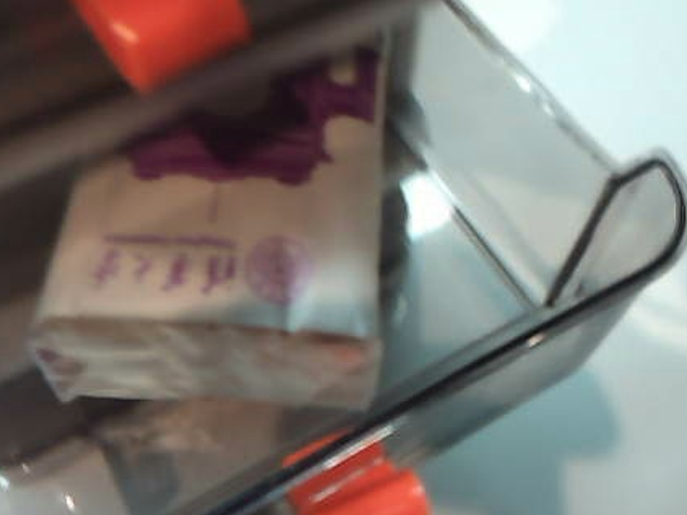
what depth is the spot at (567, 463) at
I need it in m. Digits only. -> 0.193
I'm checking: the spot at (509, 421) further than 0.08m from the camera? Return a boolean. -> True
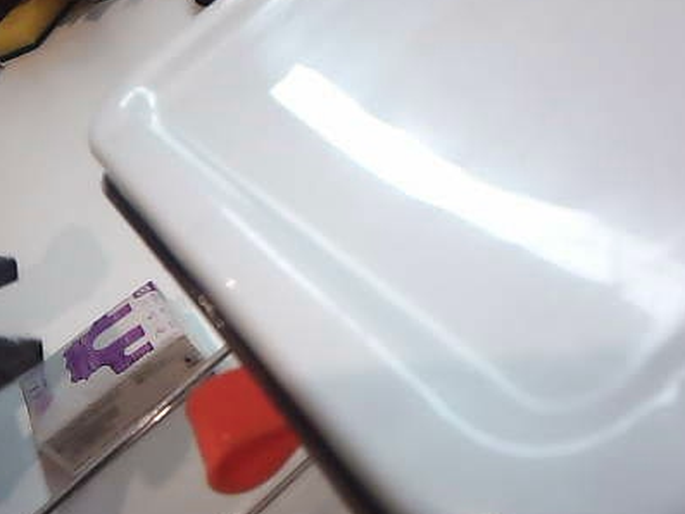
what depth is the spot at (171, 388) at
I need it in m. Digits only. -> 0.323
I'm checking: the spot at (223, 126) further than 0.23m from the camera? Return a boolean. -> False
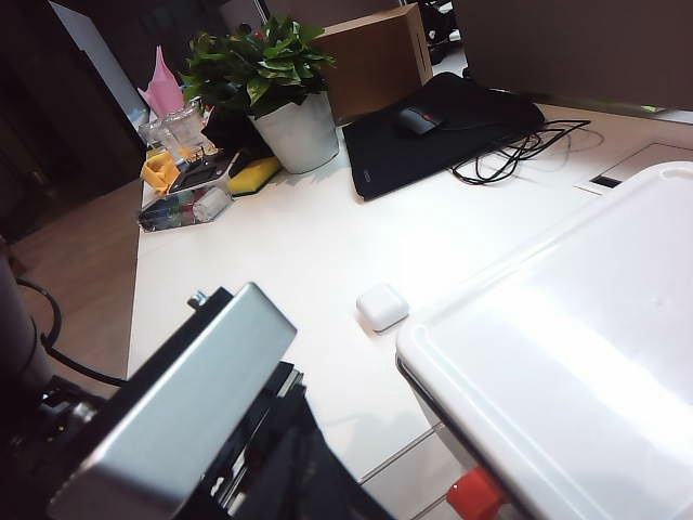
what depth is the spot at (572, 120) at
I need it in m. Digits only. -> 0.684
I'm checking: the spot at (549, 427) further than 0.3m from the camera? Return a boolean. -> False
